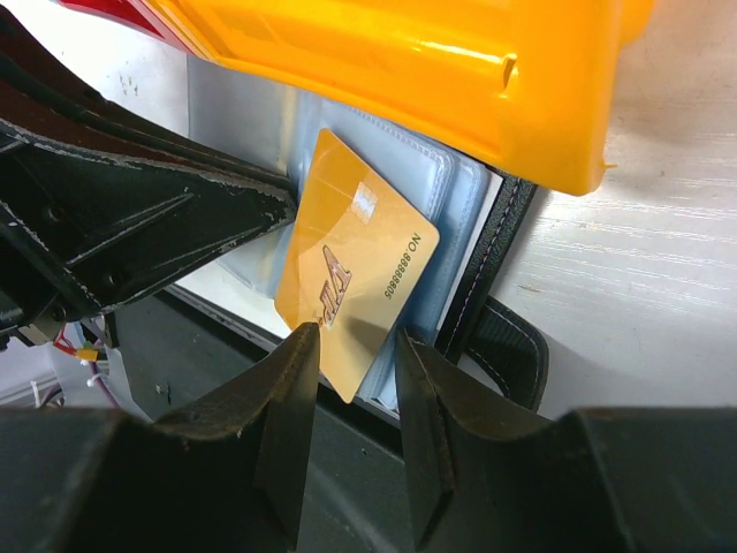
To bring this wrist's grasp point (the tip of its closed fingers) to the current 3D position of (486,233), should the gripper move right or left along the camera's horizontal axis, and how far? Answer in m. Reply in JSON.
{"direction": "right", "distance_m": 0.034}

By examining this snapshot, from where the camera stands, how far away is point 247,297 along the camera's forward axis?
22.5 centimetres

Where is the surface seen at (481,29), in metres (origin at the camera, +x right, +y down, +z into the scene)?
(0.016, -0.034, 0.063)

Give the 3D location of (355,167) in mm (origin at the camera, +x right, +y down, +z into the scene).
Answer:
(-3, -33, 139)

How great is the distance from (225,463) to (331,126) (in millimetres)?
119

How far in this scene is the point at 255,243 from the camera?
0.195 meters

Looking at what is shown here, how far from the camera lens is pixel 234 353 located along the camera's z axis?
258 millimetres

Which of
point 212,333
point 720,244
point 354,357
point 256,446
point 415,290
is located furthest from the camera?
point 212,333

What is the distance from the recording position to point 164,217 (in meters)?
0.161

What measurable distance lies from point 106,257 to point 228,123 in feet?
0.241

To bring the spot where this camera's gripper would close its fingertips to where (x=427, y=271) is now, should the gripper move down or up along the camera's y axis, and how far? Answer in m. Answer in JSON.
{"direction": "up", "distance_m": 0.020}

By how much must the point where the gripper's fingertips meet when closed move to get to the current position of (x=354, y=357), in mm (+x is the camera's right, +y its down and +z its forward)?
(-1, 10, 6)

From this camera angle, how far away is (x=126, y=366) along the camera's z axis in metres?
0.408

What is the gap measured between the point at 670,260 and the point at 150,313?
0.330 metres

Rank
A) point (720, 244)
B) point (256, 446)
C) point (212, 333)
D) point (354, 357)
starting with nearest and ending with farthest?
point (256, 446) → point (720, 244) → point (354, 357) → point (212, 333)

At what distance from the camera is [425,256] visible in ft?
0.407

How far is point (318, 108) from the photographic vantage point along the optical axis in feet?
0.490

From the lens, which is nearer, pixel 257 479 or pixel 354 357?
pixel 257 479

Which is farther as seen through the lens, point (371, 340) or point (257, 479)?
point (371, 340)

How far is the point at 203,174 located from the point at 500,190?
0.321ft

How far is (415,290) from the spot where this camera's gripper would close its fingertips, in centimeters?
2.7

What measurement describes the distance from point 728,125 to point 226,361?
250 millimetres

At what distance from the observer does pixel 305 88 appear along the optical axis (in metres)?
0.107

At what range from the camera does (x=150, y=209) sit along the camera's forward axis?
6.21 inches

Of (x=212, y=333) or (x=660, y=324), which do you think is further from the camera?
(x=212, y=333)

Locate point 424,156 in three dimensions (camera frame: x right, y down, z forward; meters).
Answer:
(0.016, -0.032, 0.121)

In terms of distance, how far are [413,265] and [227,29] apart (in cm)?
7.6
